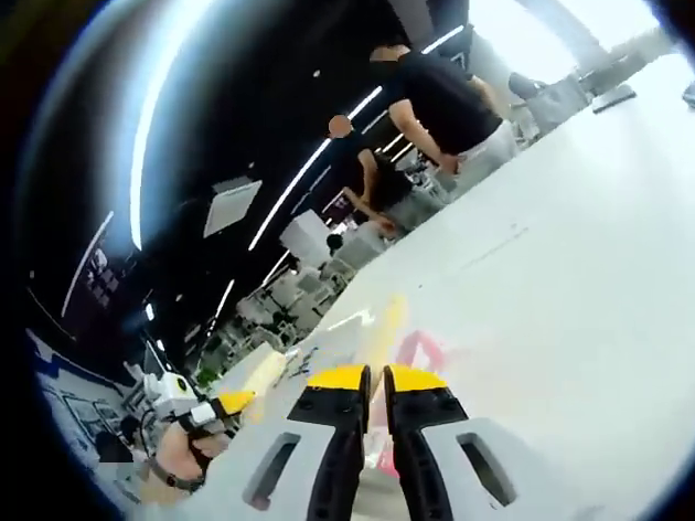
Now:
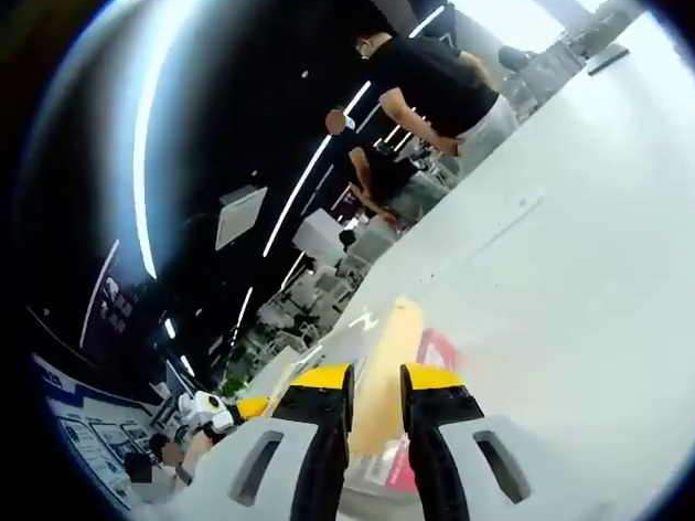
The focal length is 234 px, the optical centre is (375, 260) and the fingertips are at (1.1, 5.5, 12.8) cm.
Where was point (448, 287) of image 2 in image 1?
[437, 295]
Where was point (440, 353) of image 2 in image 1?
[428, 355]
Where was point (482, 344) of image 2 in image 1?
[468, 350]
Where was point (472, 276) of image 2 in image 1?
[462, 287]
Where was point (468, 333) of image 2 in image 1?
[455, 339]
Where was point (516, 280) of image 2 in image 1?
[503, 294]
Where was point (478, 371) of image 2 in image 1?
[464, 374]
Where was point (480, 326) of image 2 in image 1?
[467, 333]
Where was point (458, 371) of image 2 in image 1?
[442, 373]
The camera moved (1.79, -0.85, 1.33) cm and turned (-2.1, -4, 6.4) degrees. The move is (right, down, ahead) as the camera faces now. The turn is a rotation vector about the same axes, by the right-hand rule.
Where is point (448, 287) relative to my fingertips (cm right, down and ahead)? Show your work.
Same point in image 1: (437, 295)
Lens distortion: too large to triangulate
Depth by eye ≈ 34.1 cm
Right of the camera ≈ 11.0 cm
Down from the camera ≈ 4.1 cm
Offset = (right, down, depth) − fingertips = (11.0, 4.1, 34.1) − (1.1, 5.5, 12.8) = (9.9, -1.4, 21.3) cm
If I closed now, would that point be between the fingertips? no
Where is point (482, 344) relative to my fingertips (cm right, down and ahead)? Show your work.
Same point in image 1: (468, 350)
Lens distortion: large, but it has little effect on this depth
With the camera's turn undone = (468, 350) rotated by (2.1, 4, -6.4) degrees = (495, 331)
Disparity in x = 495 − 482 = 13 px
Pixels from centre = 495 − 375 = 120 px
Depth = (focal length × move right − pixels from centre × move ahead) / disparity = (234 × 1.79 − 120 × 1.33) / 13 = (418.86 − 159.6) / 13 = 259.26 / 13 = 19.9 cm
Right of the camera ≈ 10.3 cm
Down from the camera ≈ 8.1 cm
Offset = (right, down, depth) − fingertips = (10.3, 8.1, 19.9) − (1.1, 5.5, 12.8) = (9.2, 2.6, 7.1) cm
If I closed now, would that point be between the fingertips? no
